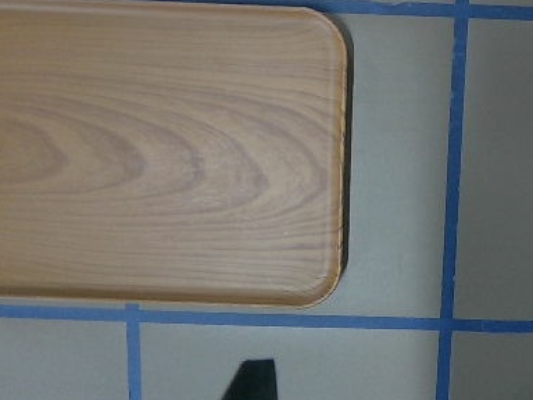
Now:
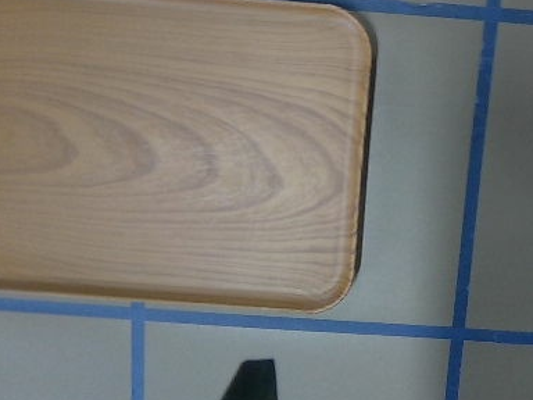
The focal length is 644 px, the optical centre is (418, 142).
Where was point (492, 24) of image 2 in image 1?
[462, 20]
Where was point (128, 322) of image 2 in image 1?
[123, 324]
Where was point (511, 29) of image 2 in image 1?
[481, 25]
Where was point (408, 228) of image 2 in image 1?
[391, 222]
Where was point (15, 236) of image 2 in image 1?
[11, 245]
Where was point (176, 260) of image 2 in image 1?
[167, 262]
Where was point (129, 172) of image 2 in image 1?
[118, 178]
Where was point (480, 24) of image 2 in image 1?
[451, 20]
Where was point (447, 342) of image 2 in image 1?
[436, 333]
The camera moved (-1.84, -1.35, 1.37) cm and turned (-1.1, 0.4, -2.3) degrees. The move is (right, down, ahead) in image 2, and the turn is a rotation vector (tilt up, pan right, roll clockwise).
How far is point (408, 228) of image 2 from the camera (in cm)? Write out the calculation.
Same point in image 1: (391, 222)
Lens distortion: small
Without the rotation = (391, 222) rotated by (1.1, -0.4, 2.3) degrees = (384, 208)
Shift in x = 384 - 408 = -24 px
Pixels from centre = 384 - 418 = -34 px
Depth = (focal length * move right - pixels from centre * move ahead) / shift = (644 * (-1.84) - (-34) * 1.37) / (-24) = (-1184.96 - (-46.58)) / (-24) = -1138.38 / (-24) = 47.4 cm
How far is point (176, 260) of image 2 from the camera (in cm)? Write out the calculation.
Same point in image 1: (167, 262)
Lens distortion: small
Without the rotation = (167, 262) rotated by (1.1, -0.4, 2.3) degrees = (158, 239)
Shift in y = 239 - 260 = -21 px
Pixels from centre = 239 - 142 = 97 px
Depth = (focal length * move down - pixels from centre * move ahead) / shift = (644 * (-1.35) - 97 * 1.37) / (-21) = (-869.4 - 132.89) / (-21) = -1002.29 / (-21) = 47.7 cm
